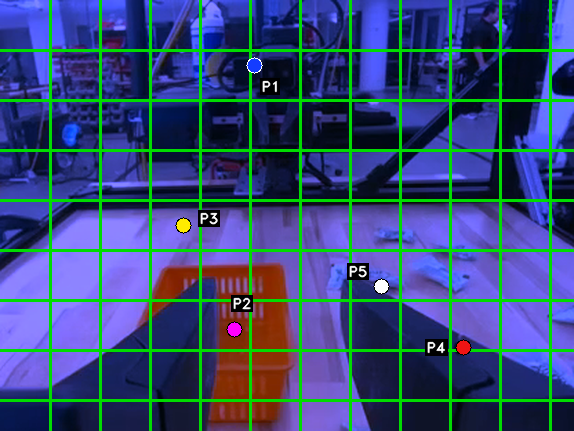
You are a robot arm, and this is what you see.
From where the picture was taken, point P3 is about 48.7cm away.
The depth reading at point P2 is 32.9cm.
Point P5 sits 38.0cm from the camera.
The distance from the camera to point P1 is 52.9cm.
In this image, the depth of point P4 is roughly 7.4cm.
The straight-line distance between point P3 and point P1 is 20.8cm.
